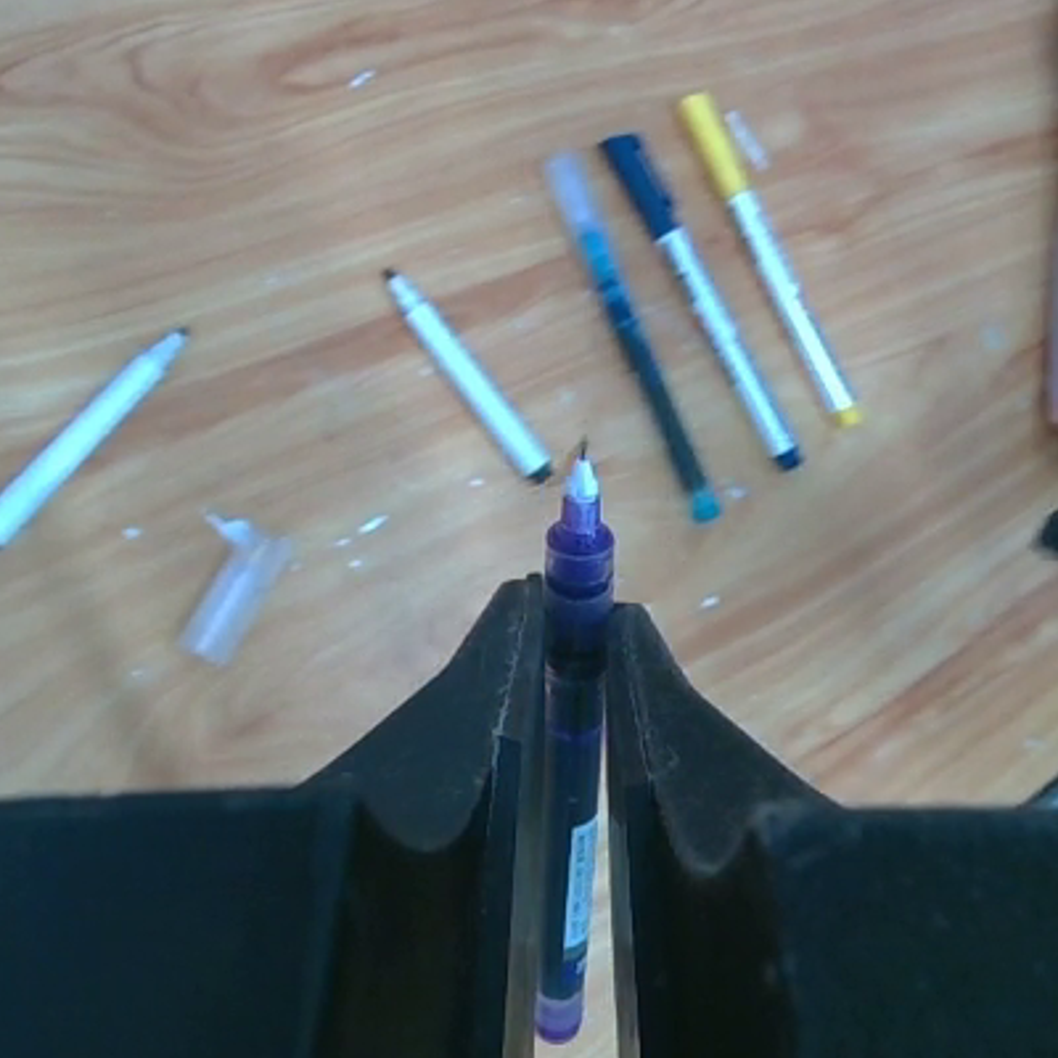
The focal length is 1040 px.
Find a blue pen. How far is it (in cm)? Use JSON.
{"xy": [569, 183], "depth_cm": 37.1}
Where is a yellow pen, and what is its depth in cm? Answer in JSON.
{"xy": [699, 112], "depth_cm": 39.6}
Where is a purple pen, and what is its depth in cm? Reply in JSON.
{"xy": [580, 543], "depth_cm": 13.7}
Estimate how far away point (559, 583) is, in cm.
13.8
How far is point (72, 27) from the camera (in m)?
0.312
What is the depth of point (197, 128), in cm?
32.3
